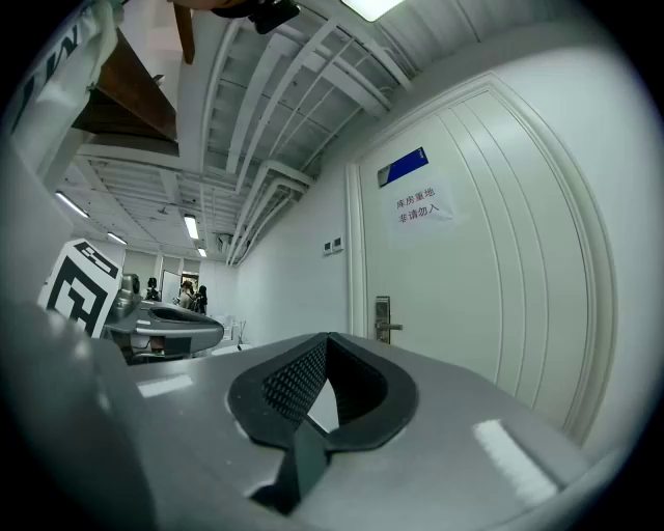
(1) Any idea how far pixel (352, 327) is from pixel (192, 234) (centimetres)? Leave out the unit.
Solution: 352.6
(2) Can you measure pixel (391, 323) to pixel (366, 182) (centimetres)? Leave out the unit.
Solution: 79.4
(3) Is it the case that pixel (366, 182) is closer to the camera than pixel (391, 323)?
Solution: No
